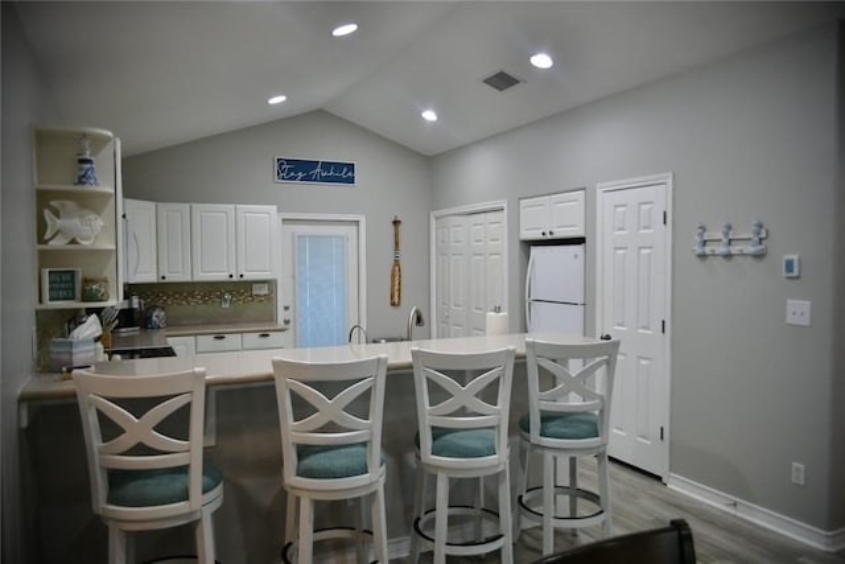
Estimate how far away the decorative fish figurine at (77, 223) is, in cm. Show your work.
Opposite edges: (45, 223), (104, 223)
True size: about 26.8 cm
Apparent size = 104 - 45 = 59 px
Focal length: about 560 px
Depth = focal length * true size / apparent size = 560 * 26.8 / 59 = 254.4 cm
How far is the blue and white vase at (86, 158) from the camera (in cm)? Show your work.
Opposite edges: (85, 136), (85, 186)
True size: about 22.6 cm
Apparent size = 186 - 136 = 50 px
Depth = focal length * true size / apparent size = 560 * 22.6 / 50 = 253.1 cm
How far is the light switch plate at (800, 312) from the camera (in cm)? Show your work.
Opposite edges: (798, 299), (798, 326)
True size: about 14.1 cm
Apparent size = 326 - 299 = 27 px
Depth = focal length * true size / apparent size = 560 * 14.1 / 27 = 292.4 cm
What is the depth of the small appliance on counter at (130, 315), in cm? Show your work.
Opposite edges: (130, 295), (130, 331)
True size: about 33.8 cm
Apparent size = 331 - 295 = 36 px
Depth = focal length * true size / apparent size = 560 * 33.8 / 36 = 525.8 cm
